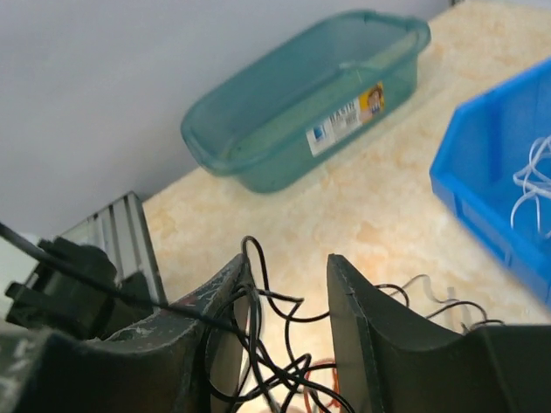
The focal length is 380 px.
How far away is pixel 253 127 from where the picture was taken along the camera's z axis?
2.170 feet

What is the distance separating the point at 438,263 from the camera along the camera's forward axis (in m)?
0.356

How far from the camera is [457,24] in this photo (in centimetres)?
63.2

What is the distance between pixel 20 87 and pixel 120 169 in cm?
18.0

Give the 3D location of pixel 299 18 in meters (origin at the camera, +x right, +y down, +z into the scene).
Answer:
(0.042, -0.319, 0.640)

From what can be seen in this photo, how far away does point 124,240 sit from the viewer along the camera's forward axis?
0.595 metres

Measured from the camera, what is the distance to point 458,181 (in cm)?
34.2

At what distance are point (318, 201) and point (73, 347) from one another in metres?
0.452

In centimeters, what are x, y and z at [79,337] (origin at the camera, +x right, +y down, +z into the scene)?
(-18.0, 12.1, 35.7)

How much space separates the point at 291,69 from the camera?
657 mm

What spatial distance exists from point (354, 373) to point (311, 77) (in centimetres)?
64.8

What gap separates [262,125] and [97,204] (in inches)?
12.61

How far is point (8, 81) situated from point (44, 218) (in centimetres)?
22.6

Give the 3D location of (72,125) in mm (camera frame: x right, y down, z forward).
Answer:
(-309, -124, 594)

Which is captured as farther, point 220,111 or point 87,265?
point 220,111

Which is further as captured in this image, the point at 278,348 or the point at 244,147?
the point at 244,147

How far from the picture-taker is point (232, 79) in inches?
25.08

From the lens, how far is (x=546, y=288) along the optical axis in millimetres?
258

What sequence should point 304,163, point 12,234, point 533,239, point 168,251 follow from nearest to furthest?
1. point 533,239
2. point 12,234
3. point 304,163
4. point 168,251

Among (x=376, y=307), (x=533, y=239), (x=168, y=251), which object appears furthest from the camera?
(x=168, y=251)

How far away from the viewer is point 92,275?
1.221 ft

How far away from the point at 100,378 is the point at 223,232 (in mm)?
478

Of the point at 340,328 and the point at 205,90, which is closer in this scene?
the point at 340,328
